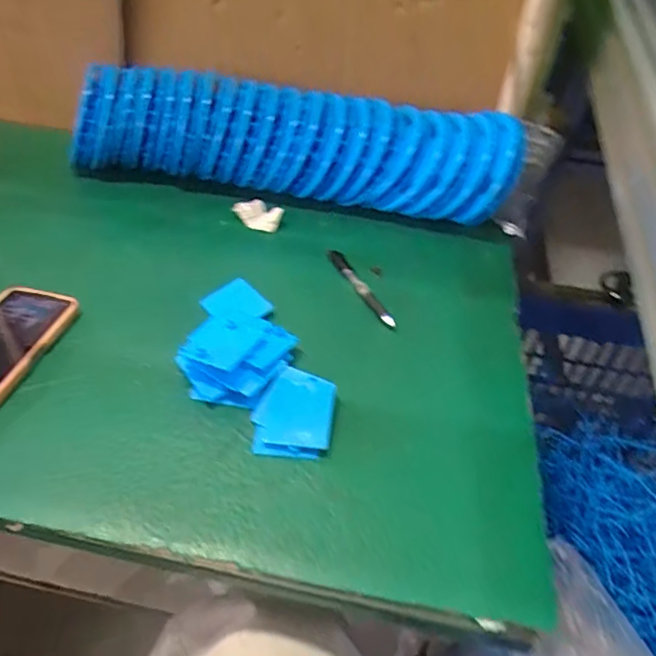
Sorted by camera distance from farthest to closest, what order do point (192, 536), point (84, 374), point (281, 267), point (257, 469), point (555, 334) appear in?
point (555, 334), point (281, 267), point (84, 374), point (257, 469), point (192, 536)

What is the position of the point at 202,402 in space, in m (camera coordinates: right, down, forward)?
(-0.107, 0.063, 0.467)

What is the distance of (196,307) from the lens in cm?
62.7

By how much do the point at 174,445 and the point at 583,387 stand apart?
0.864m

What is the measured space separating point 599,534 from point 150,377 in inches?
31.15

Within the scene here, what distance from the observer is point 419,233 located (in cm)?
64.7

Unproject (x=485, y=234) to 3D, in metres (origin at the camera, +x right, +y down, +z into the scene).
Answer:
(0.190, -0.112, 0.655)

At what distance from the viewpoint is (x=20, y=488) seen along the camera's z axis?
395 millimetres

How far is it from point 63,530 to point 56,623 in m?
0.737

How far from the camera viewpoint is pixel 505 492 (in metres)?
0.419

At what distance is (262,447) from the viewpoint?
1.430 ft

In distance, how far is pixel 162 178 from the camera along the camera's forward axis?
25.73 inches

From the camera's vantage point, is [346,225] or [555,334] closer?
[346,225]

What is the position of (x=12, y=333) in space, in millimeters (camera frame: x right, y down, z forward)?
(-286, 5, 495)

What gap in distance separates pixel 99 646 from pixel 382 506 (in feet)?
2.586

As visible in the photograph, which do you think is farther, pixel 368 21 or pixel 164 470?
pixel 368 21

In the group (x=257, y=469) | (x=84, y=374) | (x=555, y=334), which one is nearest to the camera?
(x=257, y=469)

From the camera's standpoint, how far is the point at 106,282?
64.5cm

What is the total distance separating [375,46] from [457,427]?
19.19 inches

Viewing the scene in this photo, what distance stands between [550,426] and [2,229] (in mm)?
1031

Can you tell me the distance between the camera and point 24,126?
0.709 metres

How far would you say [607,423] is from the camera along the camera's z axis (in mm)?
1098

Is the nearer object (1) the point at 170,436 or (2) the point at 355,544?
(2) the point at 355,544
